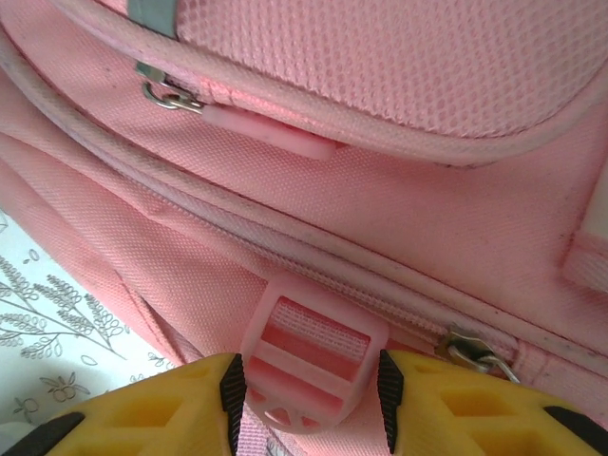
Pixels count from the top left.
Prompt: Camera-wise, point 42,215 or point 535,192, which is closer?
(A) point 535,192
(B) point 42,215
Response: A

Prompt: ok so point 414,424 and point 66,295, which one is further away from the camera in this shot
(A) point 66,295
(B) point 414,424
Response: A

Prompt: Work out how far point 487,401 is from the camera's viewpoint.
(A) 6.9 cm
(B) 11.0 cm
Response: A

Prompt: What distance is there between point 505,112 and point 487,401?
(A) 3.8 cm
(B) 5.5 cm
Response: B

Prompt: How far does the camera sit from point 319,403?
(A) 8.7 cm
(B) 4.3 cm
Response: A

Prompt: How much distance separates the camera from point 505,112?
(A) 2.2 cm
(B) 4.0 cm
(C) 7.0 cm
Response: C

Prompt: How much distance lies between point 535,192 and point 42,215, point to point?
(A) 6.5 cm
(B) 13.4 cm
Response: B

